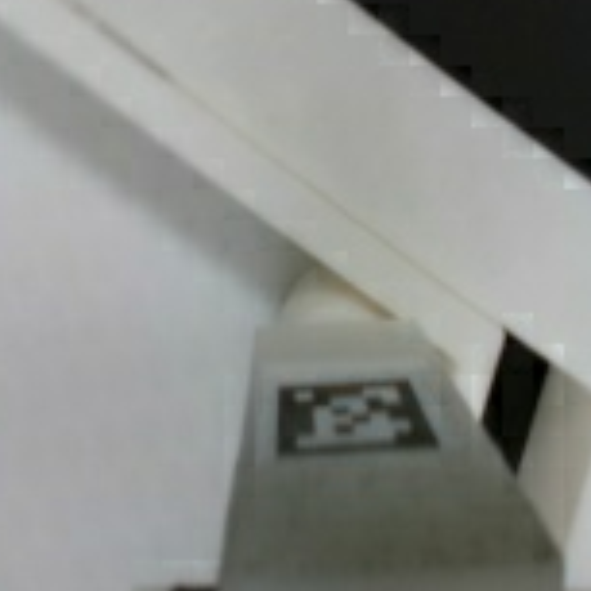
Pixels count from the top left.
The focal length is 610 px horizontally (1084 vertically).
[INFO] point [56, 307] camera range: 15cm
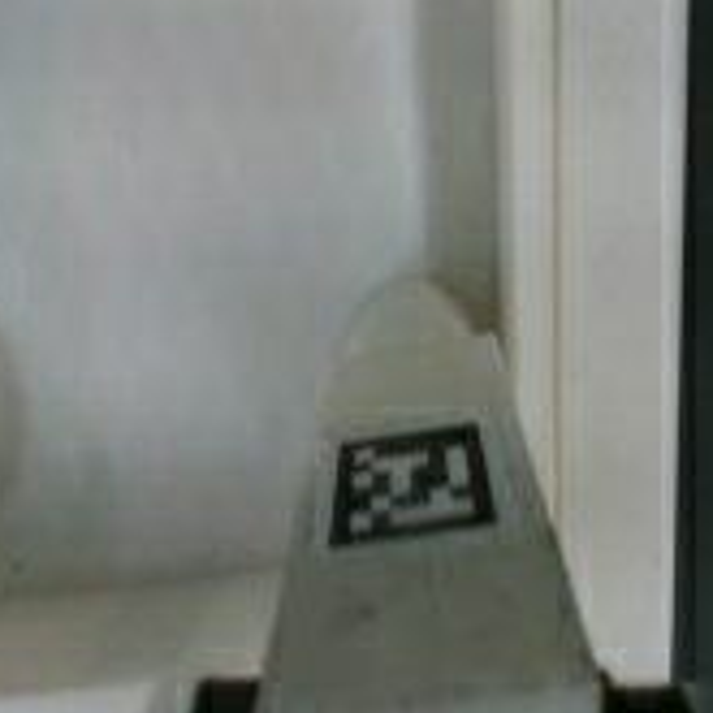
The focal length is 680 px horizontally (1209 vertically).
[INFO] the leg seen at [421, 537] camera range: 8cm
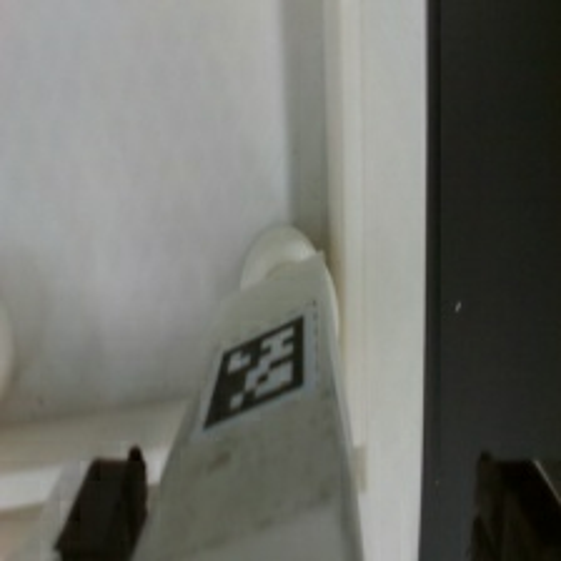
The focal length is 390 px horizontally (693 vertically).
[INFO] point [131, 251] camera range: 14cm
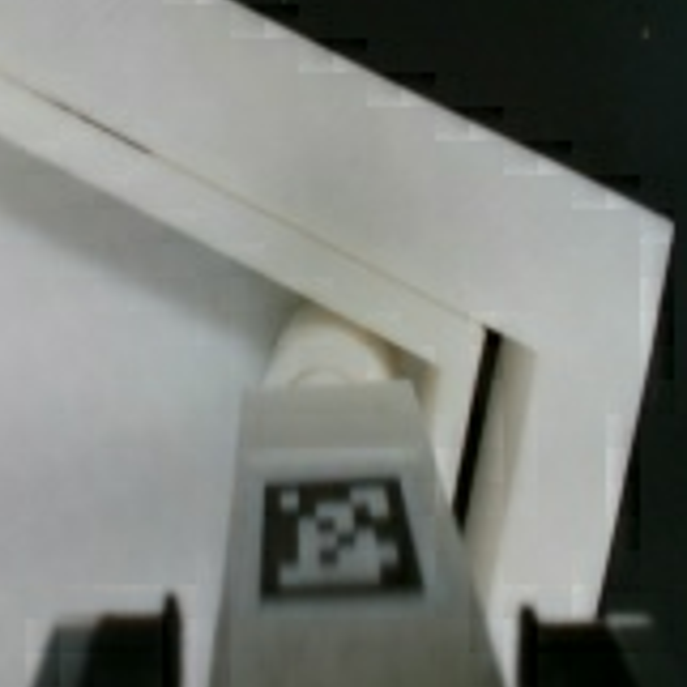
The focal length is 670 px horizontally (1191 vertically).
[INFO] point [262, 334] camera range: 16cm
